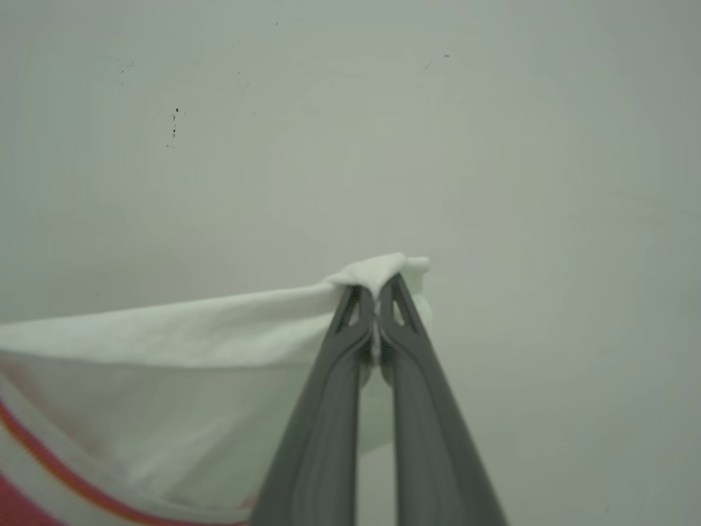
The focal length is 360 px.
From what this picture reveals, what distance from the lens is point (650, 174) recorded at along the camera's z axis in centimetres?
33.5

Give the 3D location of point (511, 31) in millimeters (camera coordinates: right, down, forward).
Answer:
(175, -252, 368)

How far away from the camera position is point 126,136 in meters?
0.453

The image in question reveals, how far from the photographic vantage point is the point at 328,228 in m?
0.413

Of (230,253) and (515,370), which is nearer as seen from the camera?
(515,370)

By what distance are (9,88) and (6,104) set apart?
0.88 inches

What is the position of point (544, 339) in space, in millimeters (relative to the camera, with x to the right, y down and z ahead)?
(214, 84, 379)

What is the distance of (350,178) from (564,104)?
23.8 centimetres

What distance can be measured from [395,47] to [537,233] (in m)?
0.260

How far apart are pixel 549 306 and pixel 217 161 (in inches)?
16.21

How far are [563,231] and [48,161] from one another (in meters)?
0.646

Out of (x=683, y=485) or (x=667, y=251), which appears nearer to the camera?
(x=667, y=251)

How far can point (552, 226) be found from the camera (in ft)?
1.170

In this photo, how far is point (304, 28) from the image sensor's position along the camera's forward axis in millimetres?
405

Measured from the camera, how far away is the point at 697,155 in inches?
13.10

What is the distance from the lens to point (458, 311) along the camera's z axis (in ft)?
1.297

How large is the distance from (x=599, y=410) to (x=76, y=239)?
690 millimetres

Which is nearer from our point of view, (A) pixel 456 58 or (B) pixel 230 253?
(A) pixel 456 58

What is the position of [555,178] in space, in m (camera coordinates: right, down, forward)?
(0.210, -0.087, 0.349)

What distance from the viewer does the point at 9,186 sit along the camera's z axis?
0.508 metres

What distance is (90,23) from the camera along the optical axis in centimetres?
43.8
